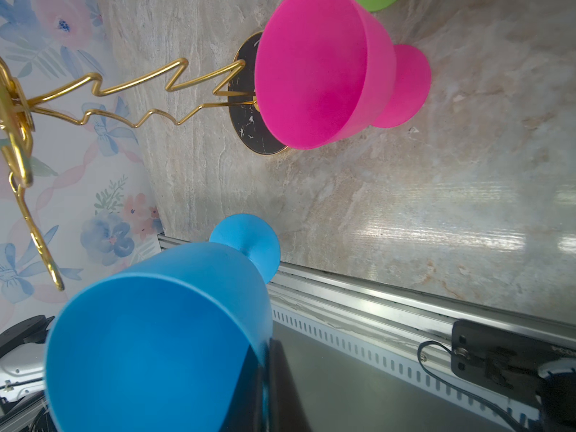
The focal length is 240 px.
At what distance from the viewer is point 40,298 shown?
22.35 inches

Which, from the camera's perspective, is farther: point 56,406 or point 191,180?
point 191,180

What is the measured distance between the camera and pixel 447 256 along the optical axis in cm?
28.9

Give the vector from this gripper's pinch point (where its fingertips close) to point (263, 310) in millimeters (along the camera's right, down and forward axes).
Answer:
(-3, -15, 4)

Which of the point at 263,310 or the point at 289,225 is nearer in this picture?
the point at 263,310

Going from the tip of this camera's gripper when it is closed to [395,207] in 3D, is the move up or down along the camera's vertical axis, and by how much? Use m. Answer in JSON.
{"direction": "up", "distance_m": 0.060}

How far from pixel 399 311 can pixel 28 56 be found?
952mm

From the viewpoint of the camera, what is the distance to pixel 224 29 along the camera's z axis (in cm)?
38.6

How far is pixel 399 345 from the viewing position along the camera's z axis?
0.351 metres

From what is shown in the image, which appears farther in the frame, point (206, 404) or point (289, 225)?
point (289, 225)

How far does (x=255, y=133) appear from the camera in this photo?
384 mm

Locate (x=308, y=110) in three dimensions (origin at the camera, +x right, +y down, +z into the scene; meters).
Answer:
(0.016, -0.082, 0.203)

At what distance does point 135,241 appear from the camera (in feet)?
2.454

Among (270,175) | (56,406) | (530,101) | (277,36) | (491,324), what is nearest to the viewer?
(56,406)

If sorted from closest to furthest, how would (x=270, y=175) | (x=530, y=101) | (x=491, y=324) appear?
1. (x=530, y=101)
2. (x=491, y=324)
3. (x=270, y=175)

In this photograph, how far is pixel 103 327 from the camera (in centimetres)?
10.4

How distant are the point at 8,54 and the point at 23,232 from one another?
0.395 metres

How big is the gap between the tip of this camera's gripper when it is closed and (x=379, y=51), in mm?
159

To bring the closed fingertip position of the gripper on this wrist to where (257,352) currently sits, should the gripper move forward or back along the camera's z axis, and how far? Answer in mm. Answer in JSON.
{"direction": "back", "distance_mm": 19}

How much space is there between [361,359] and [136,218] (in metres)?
0.733

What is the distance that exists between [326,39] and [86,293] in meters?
0.204

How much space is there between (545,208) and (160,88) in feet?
2.201

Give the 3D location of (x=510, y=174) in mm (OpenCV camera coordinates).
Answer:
(201, -35, 238)

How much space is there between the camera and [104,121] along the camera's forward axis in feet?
2.206

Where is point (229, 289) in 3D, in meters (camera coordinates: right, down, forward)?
(-0.022, 0.025, 0.086)

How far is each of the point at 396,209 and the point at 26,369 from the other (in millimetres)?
539

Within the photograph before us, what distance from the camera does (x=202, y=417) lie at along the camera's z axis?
11.0 cm
